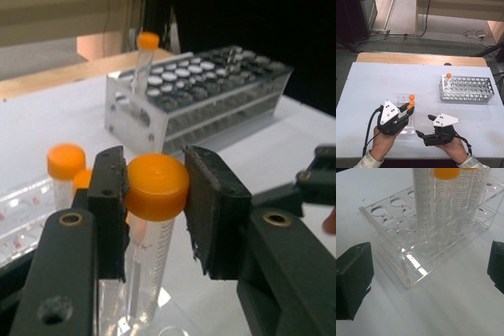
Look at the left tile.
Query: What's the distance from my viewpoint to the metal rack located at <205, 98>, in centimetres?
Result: about 34.0 centimetres
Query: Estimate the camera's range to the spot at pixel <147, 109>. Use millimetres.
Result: about 319 millimetres
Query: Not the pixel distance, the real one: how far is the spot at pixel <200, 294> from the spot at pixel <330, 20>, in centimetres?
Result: about 99.1 centimetres
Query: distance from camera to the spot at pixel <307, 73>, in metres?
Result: about 1.062 metres
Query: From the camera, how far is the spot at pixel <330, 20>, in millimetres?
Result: about 955 millimetres
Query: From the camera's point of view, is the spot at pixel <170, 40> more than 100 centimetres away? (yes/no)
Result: yes
